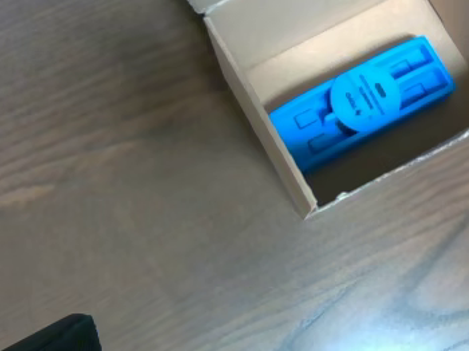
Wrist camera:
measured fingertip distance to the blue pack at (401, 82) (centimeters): 28.2
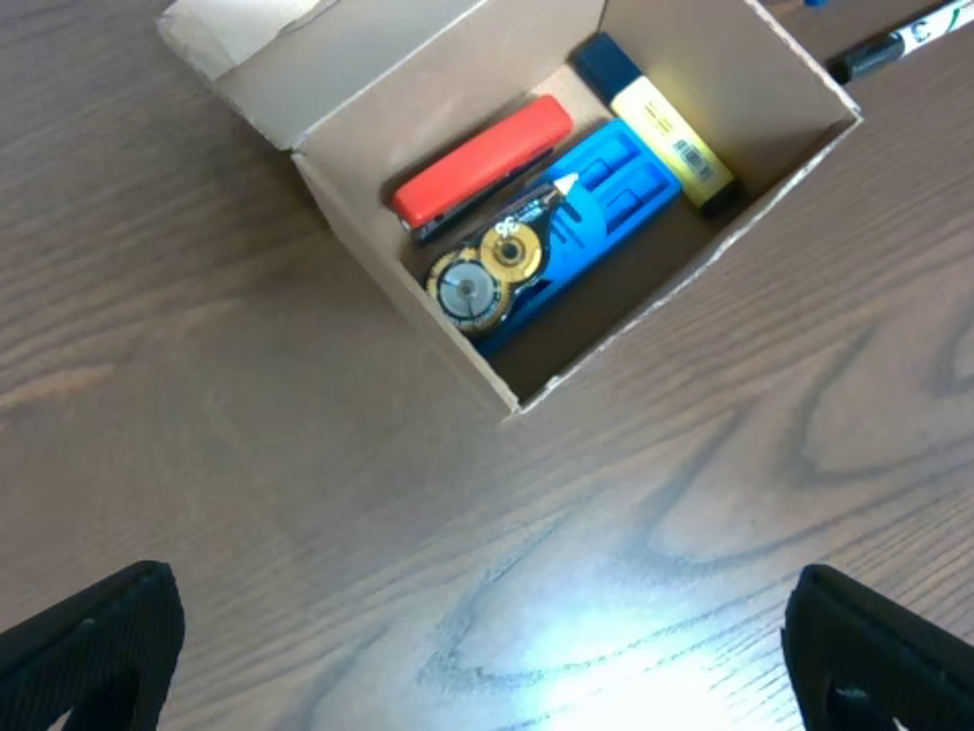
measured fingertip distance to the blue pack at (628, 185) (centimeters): 28.7
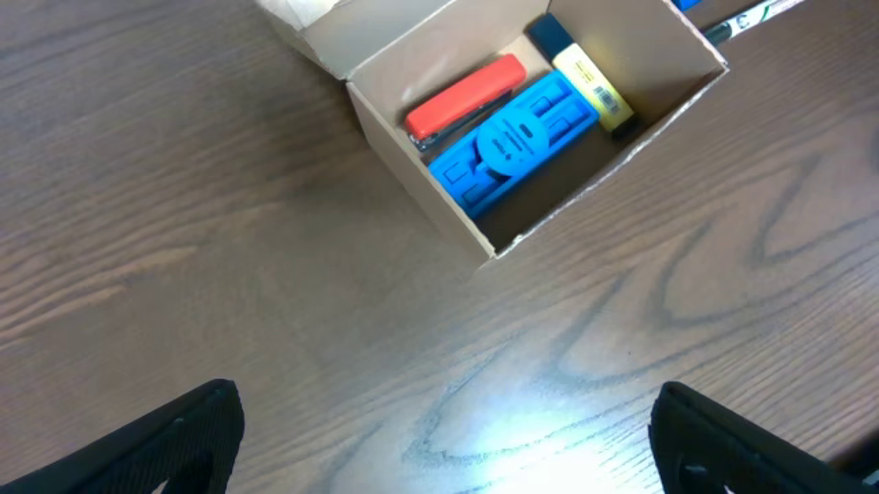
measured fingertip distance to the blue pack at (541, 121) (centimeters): 28.8
